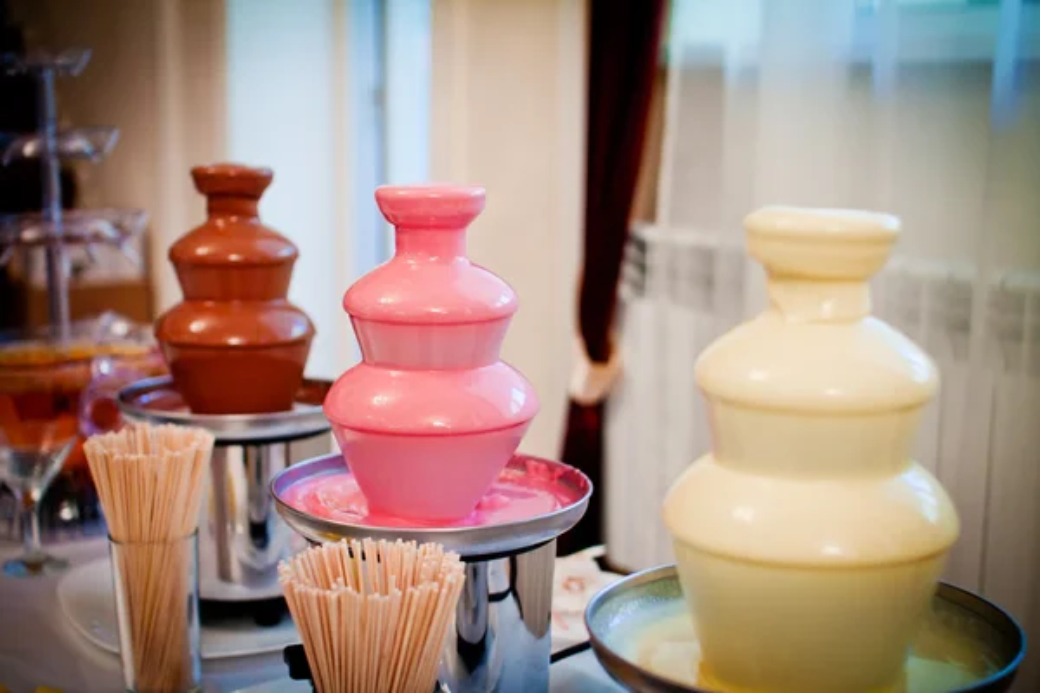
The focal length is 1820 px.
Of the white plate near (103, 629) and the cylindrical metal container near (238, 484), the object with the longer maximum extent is the white plate.
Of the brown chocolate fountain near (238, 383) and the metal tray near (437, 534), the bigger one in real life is the brown chocolate fountain.
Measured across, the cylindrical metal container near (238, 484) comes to 0.5 ft.
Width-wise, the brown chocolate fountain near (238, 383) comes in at 0.9 ft.
